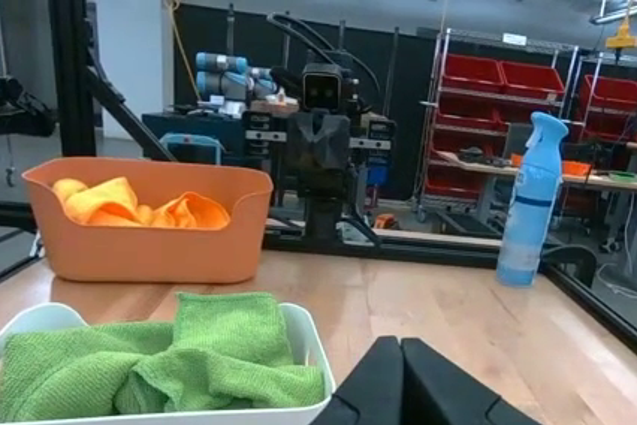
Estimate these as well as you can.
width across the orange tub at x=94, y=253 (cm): 24.4
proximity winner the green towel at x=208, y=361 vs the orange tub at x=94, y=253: green towel
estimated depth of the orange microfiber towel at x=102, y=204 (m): 0.547
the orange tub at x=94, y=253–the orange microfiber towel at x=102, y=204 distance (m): 0.058
